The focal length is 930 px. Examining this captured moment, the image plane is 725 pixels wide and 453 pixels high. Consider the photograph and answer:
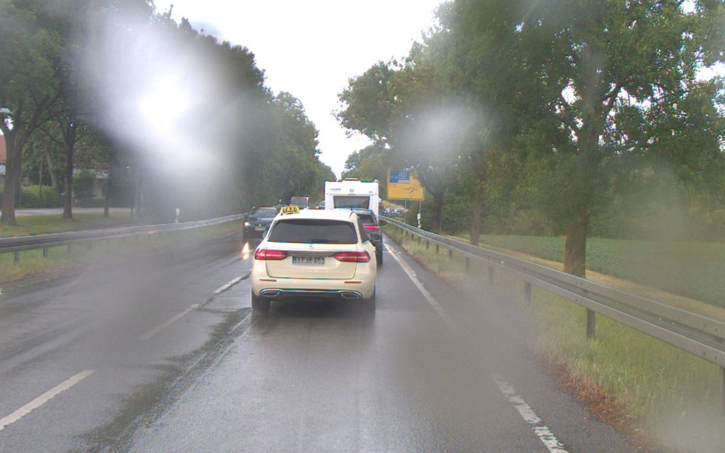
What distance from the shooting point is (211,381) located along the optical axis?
26.3 feet

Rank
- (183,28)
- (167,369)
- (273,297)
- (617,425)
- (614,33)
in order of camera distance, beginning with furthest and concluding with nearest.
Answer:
(183,28) → (614,33) → (273,297) → (167,369) → (617,425)

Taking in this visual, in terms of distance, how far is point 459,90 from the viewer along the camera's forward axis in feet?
71.7

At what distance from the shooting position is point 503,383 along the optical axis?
8.10 m

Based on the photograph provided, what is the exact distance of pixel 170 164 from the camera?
176ft

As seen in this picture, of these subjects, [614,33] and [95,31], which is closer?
[614,33]

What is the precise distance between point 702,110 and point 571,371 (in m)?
11.8

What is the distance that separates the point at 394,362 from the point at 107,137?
41.3 metres

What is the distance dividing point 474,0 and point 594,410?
14.4 m

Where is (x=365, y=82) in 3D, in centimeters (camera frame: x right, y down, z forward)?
(19, -923, 6224)

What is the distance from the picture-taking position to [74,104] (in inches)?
1838

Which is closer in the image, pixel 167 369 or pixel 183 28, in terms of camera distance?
pixel 167 369

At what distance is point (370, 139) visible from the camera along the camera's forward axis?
197 ft

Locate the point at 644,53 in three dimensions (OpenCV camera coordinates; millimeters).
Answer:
(5818, -3416, 18936)

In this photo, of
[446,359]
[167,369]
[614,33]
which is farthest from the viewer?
[614,33]

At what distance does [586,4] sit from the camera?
19413 millimetres

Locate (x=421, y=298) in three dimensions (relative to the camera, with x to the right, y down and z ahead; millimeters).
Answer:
(1012, 1176, 15937)

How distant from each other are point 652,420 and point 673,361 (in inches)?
98.9

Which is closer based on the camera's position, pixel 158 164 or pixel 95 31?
pixel 95 31

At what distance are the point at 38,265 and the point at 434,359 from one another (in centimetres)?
1373

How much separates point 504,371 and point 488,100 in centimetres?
1415

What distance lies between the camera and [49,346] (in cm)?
1001

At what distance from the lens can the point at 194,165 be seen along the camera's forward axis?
2059 inches
